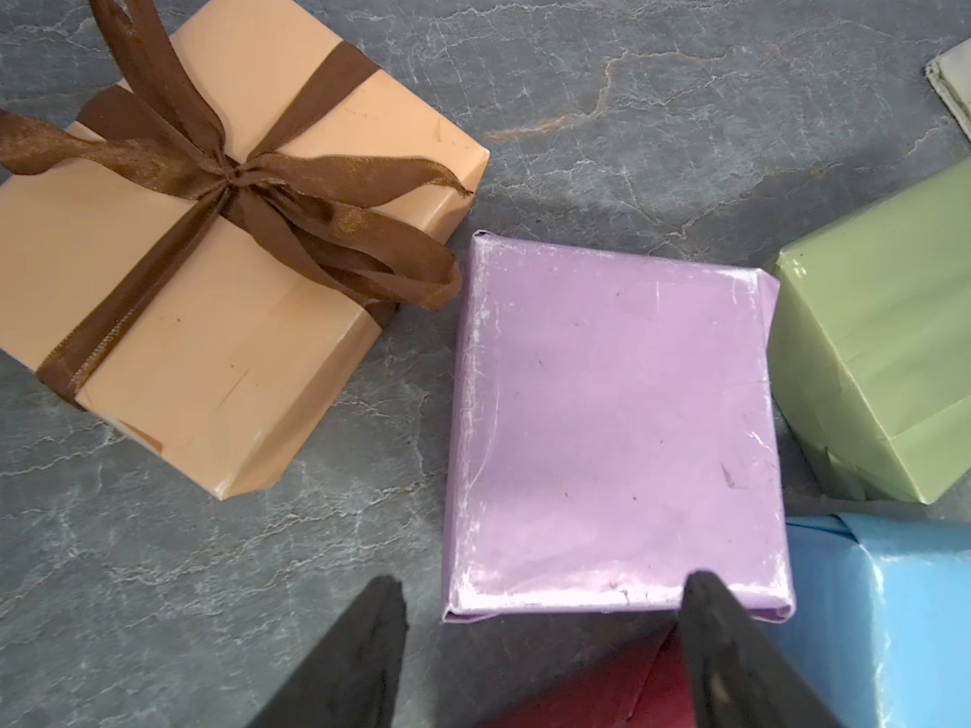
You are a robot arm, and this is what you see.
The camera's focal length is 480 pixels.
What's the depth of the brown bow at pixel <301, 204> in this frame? 191 millimeters
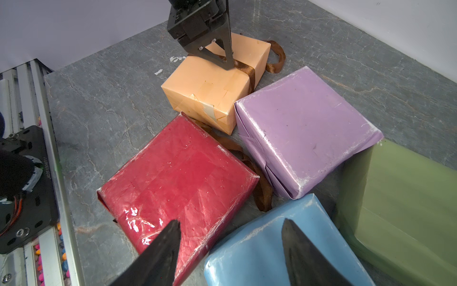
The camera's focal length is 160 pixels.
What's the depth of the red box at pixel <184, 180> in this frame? 184 millimeters
